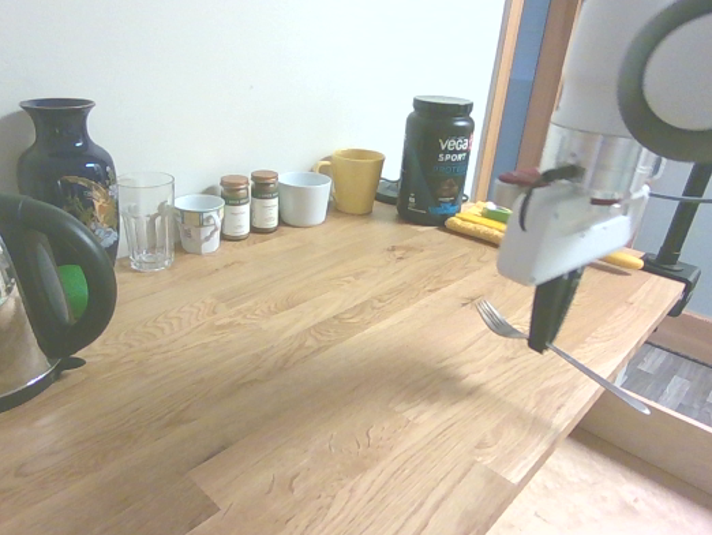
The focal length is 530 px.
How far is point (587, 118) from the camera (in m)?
0.430
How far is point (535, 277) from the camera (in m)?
0.443
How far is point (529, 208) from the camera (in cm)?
42.4
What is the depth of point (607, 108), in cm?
42.0
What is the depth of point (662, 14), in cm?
32.5
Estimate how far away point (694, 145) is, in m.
0.320
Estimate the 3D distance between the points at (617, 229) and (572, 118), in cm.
14.4
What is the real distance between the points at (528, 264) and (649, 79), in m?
0.160
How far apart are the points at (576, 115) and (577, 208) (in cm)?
7.6
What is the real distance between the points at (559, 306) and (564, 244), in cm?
8.8
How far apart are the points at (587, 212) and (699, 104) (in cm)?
17.0
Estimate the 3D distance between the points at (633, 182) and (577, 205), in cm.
4.8
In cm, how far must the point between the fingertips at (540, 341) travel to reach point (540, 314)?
3.8
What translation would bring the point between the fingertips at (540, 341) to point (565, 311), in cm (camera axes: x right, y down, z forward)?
1.6, -3.3, -1.9
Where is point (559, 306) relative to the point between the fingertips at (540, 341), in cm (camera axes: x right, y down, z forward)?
0.4, -3.9, -3.3
